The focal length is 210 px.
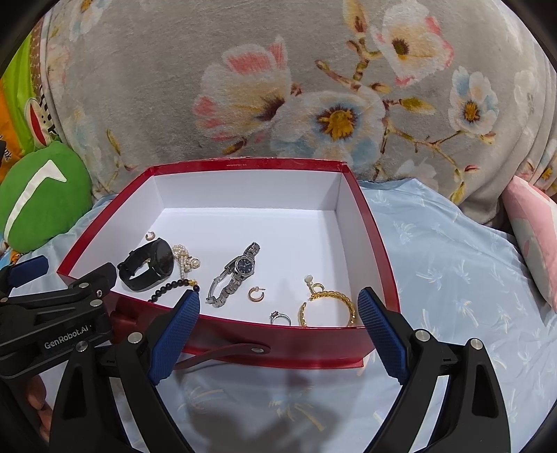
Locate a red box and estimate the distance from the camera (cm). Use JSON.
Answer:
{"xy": [279, 345], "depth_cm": 13.9}

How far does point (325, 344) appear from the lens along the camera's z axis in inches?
5.23

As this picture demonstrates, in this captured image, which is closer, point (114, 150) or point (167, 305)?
point (167, 305)

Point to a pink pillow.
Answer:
[533, 237]

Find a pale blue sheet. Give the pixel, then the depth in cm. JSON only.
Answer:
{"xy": [453, 279], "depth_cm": 25.9}

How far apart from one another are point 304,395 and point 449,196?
0.497 metres

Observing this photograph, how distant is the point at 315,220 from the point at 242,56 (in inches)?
11.56

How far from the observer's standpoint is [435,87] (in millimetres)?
250

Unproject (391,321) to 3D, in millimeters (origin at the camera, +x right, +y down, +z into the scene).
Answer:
(46, 36, 75)

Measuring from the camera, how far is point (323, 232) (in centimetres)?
31.3

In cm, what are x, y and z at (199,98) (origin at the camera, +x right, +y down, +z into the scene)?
(-14.0, -23.6, 30.3)

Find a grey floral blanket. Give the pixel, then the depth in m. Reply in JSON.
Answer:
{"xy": [279, 87], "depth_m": 0.297}

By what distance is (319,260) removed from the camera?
274 mm

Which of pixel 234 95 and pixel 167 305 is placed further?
pixel 234 95

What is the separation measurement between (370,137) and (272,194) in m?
0.220

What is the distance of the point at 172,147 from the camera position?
378 mm

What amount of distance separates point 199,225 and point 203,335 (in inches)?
8.71

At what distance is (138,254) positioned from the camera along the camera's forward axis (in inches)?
9.85

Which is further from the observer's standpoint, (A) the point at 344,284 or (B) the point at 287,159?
(B) the point at 287,159

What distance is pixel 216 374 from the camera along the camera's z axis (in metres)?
0.166

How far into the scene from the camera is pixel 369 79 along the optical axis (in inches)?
10.58
